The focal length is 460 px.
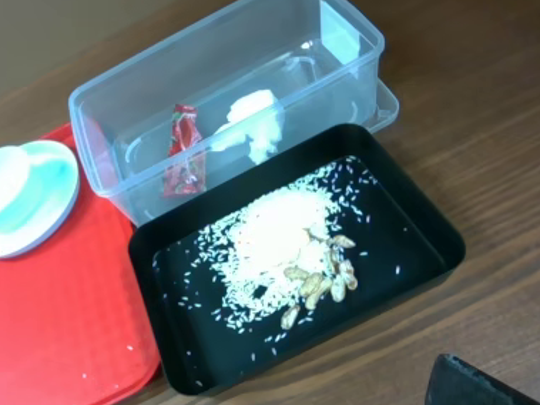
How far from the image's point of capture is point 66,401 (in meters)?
0.415

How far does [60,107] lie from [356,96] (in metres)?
0.453

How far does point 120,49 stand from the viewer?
0.725 metres

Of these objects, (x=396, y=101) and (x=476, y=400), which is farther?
(x=396, y=101)

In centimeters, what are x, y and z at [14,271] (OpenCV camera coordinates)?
(-30.5, 8.3, 51.6)

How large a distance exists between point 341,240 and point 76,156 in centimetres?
36.9

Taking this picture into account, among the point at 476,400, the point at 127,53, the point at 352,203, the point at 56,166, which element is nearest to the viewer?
the point at 476,400

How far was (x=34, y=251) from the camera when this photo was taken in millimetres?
526

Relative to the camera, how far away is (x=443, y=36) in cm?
57.2

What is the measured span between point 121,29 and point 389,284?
0.609 m

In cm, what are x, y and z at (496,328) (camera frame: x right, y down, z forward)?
(17.4, 9.8, 38.5)

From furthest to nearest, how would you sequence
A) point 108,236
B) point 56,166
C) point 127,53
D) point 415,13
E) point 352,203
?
1. point 127,53
2. point 415,13
3. point 56,166
4. point 108,236
5. point 352,203

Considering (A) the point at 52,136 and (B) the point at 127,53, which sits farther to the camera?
(B) the point at 127,53

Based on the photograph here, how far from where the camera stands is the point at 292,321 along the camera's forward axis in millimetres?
417

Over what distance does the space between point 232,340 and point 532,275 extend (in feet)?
0.828

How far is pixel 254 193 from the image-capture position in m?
0.493

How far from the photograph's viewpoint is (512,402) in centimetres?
7.7

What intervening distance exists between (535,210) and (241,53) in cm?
35.6

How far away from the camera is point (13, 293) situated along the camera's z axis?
499 millimetres

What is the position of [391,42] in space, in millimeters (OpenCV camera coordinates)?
(144, -195, 587)

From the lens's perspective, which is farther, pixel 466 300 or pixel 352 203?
pixel 352 203

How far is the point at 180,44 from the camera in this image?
531mm

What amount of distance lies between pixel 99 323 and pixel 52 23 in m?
0.509
